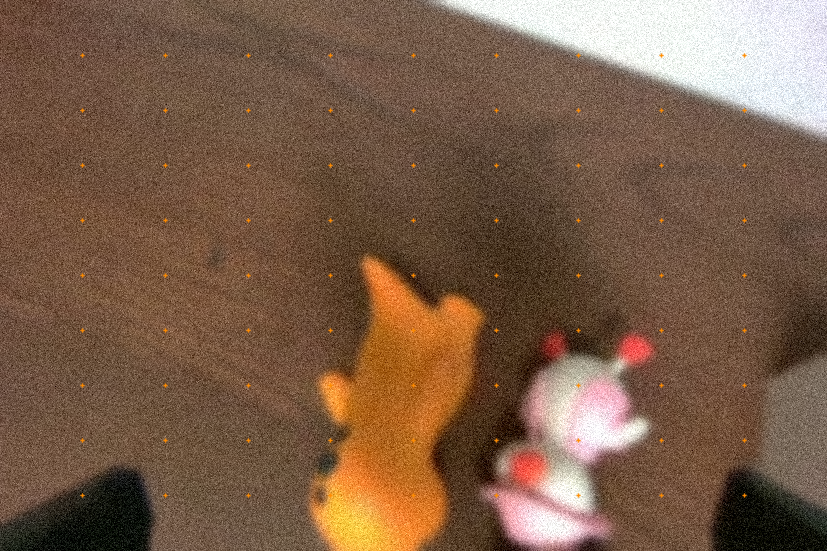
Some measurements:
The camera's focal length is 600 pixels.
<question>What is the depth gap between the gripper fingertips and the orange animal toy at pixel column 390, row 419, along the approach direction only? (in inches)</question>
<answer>6.4</answer>
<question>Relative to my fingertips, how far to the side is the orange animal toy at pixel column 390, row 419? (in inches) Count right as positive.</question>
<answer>-0.6</answer>
